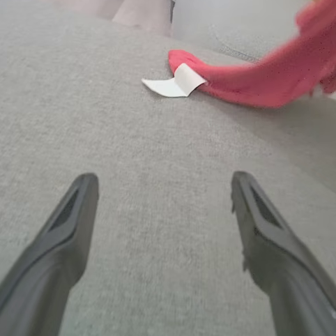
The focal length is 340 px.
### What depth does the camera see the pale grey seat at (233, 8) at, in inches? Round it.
approximately 30 inches

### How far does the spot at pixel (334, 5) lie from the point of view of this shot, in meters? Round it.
approximately 0.21 meters

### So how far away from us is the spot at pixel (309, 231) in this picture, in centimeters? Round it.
approximately 21 centimeters

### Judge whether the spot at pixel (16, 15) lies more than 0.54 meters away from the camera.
nope

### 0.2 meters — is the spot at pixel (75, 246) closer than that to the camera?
yep

